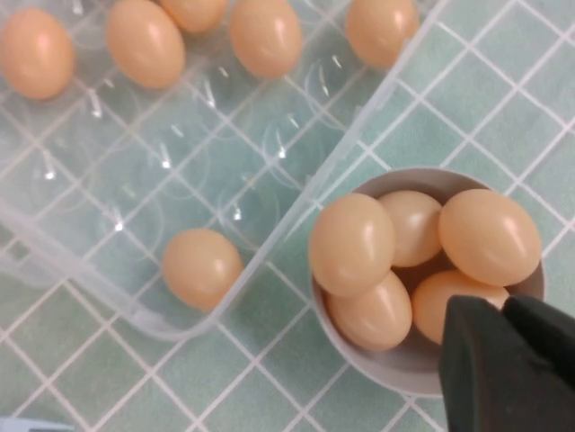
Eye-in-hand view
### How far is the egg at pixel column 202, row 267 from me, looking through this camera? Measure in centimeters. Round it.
28 cm

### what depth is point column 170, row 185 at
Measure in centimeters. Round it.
33 cm

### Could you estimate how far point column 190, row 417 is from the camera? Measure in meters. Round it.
0.30 m

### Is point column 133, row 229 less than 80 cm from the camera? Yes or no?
Yes

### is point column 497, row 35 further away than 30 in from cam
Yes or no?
No

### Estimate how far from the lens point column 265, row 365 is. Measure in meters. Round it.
0.31 m

